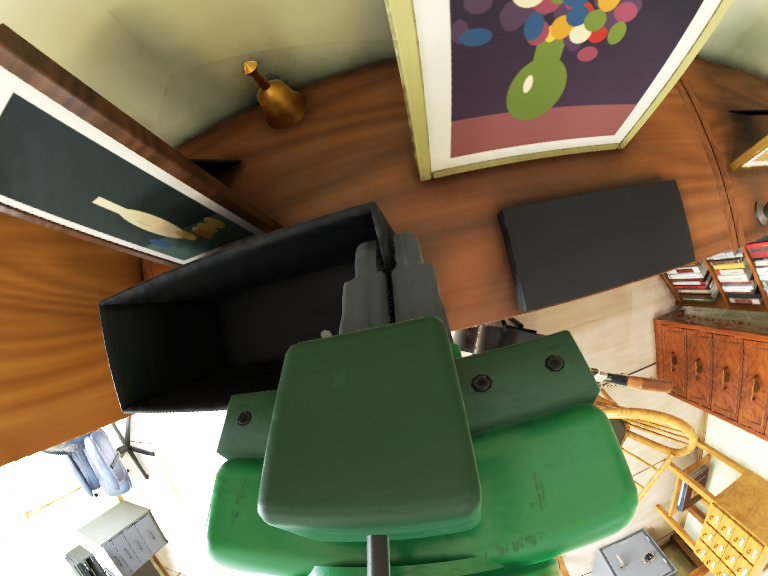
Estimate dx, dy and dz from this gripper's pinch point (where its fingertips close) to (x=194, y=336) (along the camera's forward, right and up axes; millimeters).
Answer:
(108, -187, -61)

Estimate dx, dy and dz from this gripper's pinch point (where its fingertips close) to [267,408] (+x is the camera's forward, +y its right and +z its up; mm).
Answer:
(-83, -35, -45)

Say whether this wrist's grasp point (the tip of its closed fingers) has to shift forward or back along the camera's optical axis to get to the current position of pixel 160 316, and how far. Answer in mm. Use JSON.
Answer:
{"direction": "forward", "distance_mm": 68}

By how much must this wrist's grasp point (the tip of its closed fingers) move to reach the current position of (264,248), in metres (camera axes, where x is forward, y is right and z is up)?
(0.000, -0.067, 0.007)

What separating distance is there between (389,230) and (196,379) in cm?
22.8

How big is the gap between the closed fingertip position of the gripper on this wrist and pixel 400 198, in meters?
0.146

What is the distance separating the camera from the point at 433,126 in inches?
7.98

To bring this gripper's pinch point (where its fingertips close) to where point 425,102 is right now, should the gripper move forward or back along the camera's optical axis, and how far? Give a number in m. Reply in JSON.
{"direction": "forward", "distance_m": 0.019}

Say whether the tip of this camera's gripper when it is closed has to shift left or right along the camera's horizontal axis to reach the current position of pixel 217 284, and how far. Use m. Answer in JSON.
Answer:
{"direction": "left", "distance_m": 0.136}

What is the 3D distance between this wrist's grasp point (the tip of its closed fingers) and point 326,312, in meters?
0.151

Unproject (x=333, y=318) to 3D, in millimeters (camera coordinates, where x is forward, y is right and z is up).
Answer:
(291, -47, -28)

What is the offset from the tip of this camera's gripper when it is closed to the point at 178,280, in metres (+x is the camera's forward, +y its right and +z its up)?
(0.014, -0.134, -0.009)

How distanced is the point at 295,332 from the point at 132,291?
0.534 ft

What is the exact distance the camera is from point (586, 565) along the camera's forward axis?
1.349 metres

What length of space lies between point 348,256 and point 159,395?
0.651 ft

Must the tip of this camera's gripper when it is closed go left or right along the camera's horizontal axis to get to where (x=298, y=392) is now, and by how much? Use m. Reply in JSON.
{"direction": "left", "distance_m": 0.018}

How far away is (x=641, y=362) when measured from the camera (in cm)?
135.0

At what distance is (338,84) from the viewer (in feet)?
0.964

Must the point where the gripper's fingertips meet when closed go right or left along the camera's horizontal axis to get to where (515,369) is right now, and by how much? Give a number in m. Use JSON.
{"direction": "right", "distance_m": 0.026}

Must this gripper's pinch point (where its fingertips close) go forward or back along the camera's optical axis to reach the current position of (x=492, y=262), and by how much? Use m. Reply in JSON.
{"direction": "forward", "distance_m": 0.116}
